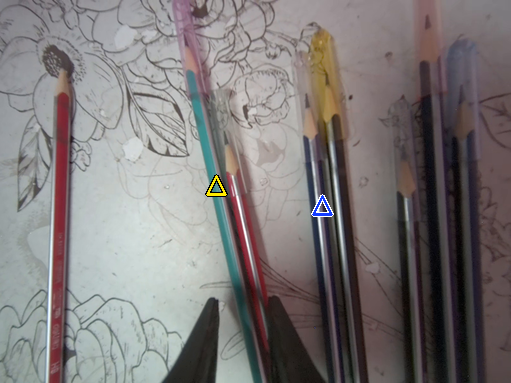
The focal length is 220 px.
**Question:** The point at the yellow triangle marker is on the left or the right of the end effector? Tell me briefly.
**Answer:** Left for the point at the yellow triangle marker.

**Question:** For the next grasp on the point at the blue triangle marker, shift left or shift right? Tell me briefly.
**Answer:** Right.

